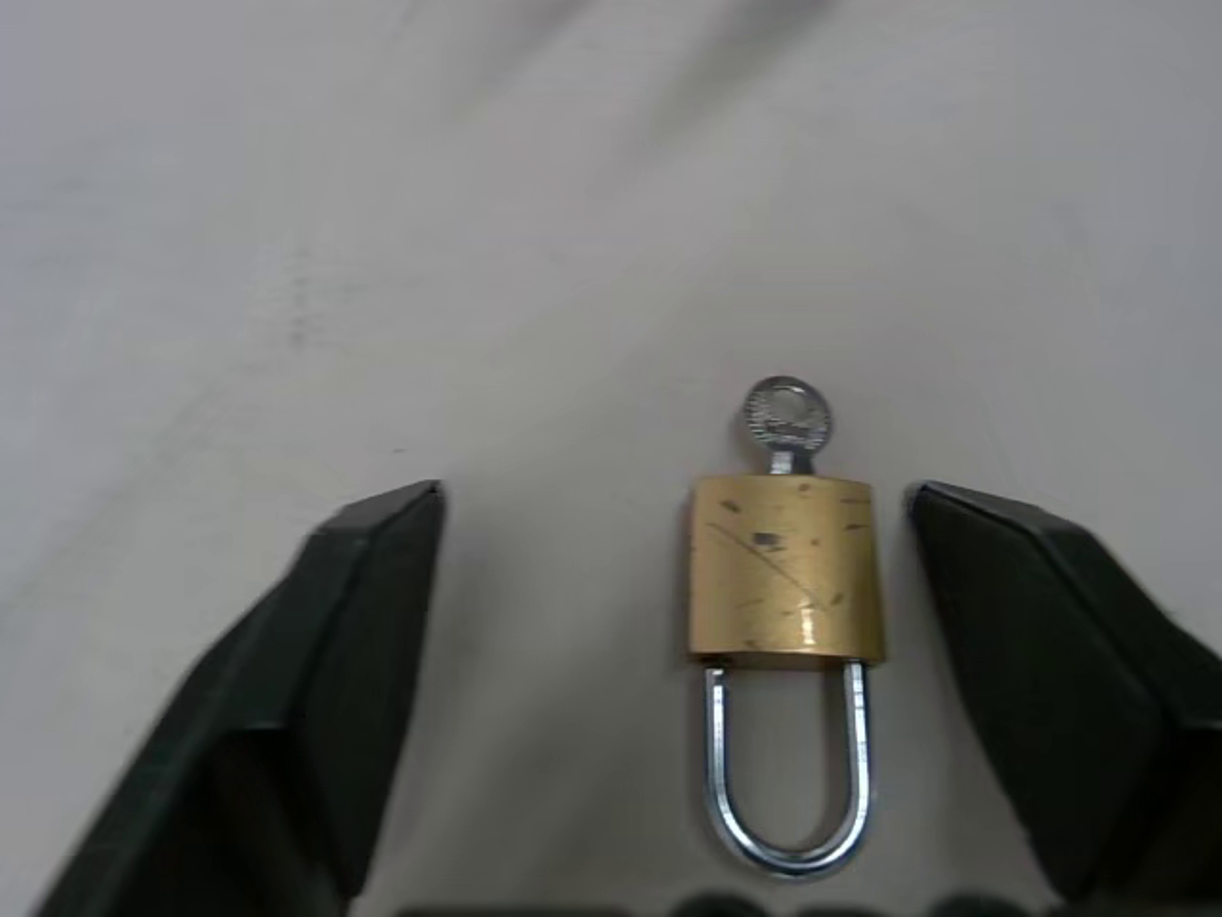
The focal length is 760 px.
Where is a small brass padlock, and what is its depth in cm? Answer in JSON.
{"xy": [787, 597], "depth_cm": 8.9}
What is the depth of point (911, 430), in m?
0.107
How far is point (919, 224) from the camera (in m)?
0.119
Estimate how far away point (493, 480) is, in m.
0.106
